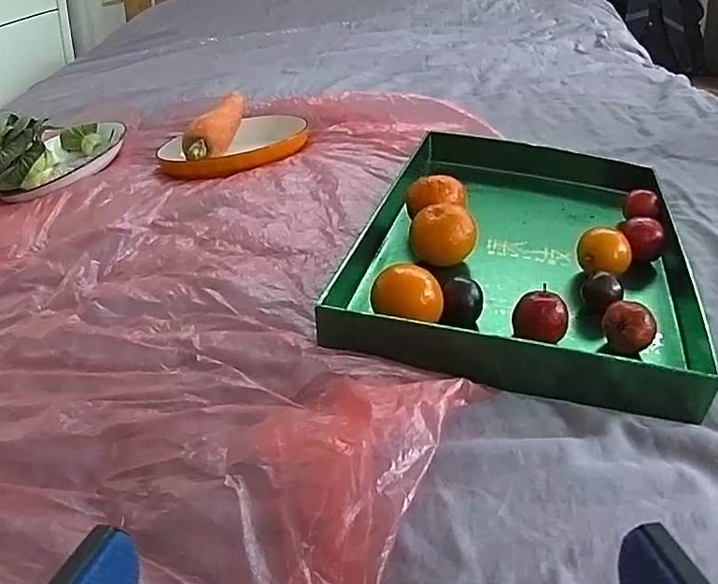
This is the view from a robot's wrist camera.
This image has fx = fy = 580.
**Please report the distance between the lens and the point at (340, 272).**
33.2 cm

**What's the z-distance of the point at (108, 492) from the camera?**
23.9 cm

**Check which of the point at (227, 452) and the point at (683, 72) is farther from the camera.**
the point at (683, 72)

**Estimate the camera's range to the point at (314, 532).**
20.5 cm

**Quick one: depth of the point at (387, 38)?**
111.7 cm

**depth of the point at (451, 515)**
21.9 cm

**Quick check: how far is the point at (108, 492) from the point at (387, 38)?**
108.9 cm

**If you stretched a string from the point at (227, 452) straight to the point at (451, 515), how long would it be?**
10.3 cm

